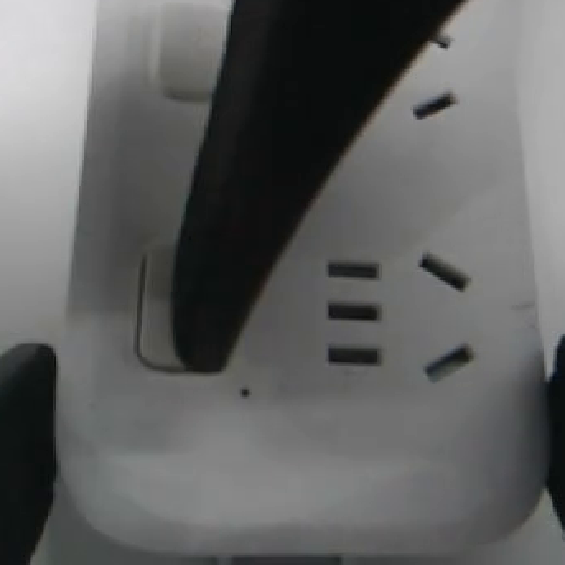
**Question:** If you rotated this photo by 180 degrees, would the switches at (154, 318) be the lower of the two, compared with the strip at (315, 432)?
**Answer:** Yes.

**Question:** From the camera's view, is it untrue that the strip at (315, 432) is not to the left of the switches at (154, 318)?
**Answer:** No.

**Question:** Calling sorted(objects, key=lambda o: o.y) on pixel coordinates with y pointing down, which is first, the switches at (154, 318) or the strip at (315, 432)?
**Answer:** The switches.

